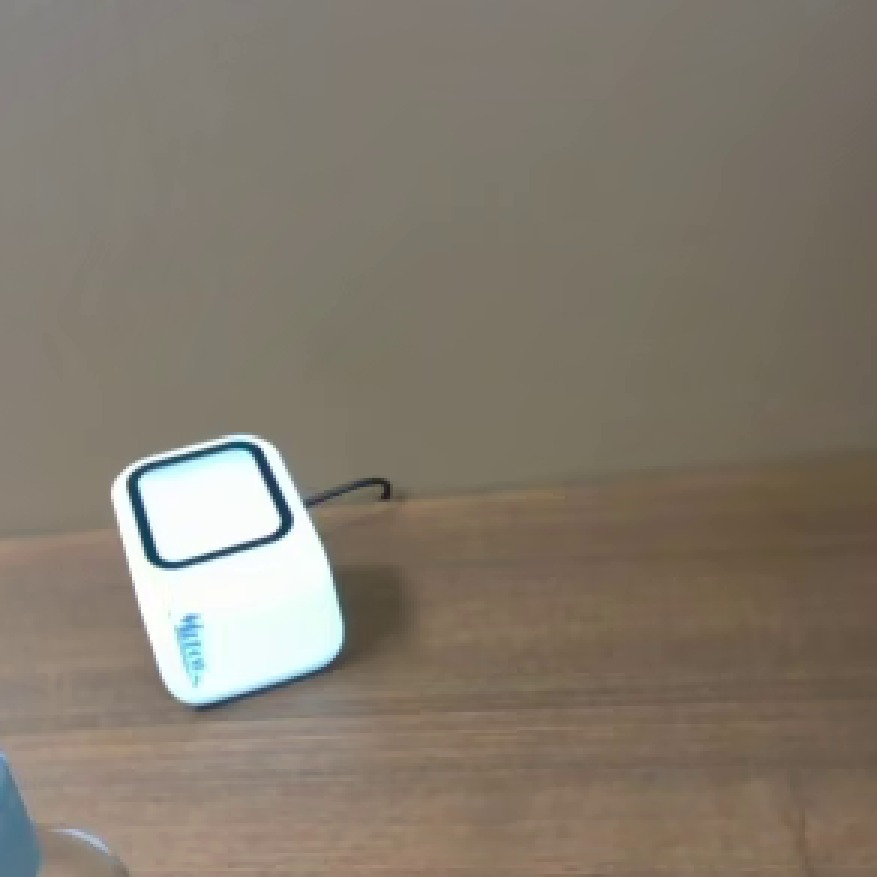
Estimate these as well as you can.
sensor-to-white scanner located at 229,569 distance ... 45.2 cm
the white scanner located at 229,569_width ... 8.9 cm
